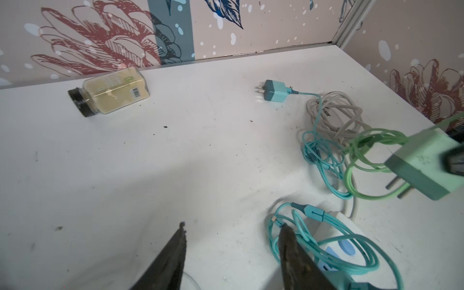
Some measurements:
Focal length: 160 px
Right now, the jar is 0.283m from the gripper tips.
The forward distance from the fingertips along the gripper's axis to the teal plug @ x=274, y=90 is 0.297m.
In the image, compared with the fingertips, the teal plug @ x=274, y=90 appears higher.
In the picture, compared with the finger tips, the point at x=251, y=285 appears lower.
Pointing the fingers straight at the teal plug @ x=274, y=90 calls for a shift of 0.098m right and 0.023m up.
